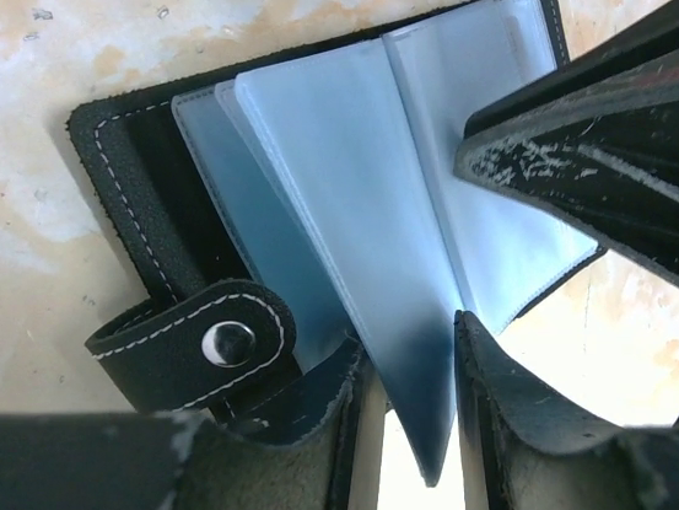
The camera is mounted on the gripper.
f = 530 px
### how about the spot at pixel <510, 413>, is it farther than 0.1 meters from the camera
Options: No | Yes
No

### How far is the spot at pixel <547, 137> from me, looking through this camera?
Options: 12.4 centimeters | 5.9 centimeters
12.4 centimeters

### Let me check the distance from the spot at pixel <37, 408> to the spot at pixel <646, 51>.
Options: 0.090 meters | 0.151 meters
0.151 meters

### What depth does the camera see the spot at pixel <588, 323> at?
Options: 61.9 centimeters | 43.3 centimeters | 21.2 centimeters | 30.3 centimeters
21.2 centimeters

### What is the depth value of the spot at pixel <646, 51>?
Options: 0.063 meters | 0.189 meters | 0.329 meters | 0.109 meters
0.109 meters

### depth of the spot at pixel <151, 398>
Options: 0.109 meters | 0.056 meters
0.109 meters

